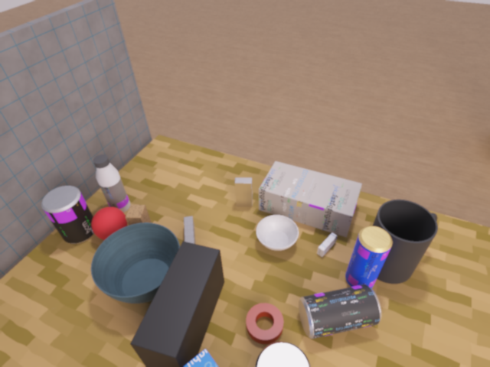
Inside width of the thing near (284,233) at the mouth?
0.083 m
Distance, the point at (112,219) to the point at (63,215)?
0.090 m
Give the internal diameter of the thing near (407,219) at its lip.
0.091 m
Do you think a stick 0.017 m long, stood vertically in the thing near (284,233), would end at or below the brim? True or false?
true
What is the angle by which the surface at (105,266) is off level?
70 deg
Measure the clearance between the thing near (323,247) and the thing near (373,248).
0.054 m
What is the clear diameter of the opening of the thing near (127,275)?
0.151 m
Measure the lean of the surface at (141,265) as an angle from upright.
89 deg
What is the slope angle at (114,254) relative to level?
69 deg
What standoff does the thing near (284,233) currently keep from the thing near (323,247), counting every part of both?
0.045 m
